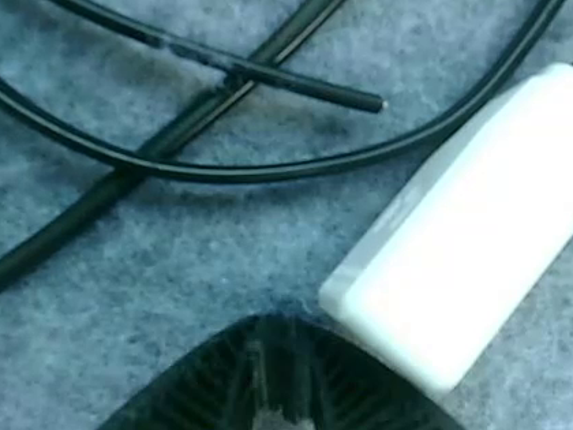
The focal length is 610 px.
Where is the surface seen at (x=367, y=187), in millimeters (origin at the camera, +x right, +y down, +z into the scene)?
(15, -5, 113)

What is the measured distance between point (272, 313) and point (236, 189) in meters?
0.02

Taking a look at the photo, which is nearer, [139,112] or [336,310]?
[336,310]

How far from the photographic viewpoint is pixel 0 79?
10.5cm

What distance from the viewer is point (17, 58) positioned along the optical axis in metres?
0.11

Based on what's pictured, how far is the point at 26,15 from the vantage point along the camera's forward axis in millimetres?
110

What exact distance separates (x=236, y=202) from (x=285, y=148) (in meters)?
0.01

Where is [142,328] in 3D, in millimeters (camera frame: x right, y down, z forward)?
(-26, 21, 116)

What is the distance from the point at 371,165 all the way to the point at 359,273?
3.7 centimetres

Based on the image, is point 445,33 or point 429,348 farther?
point 445,33

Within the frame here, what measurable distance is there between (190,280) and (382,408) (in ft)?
0.14

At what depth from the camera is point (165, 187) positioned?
11.3cm

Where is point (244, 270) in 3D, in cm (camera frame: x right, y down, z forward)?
(-0.8, 1.0, 11.5)

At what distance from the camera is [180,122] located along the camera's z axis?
11.0 cm

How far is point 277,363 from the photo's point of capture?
0.363 ft

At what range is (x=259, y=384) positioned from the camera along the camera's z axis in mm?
108

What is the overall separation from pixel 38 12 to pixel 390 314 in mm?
79

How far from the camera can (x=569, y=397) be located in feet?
0.38

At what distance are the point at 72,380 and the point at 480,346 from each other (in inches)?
2.98

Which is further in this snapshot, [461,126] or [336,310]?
[461,126]

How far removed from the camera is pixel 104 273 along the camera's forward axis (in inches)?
4.52
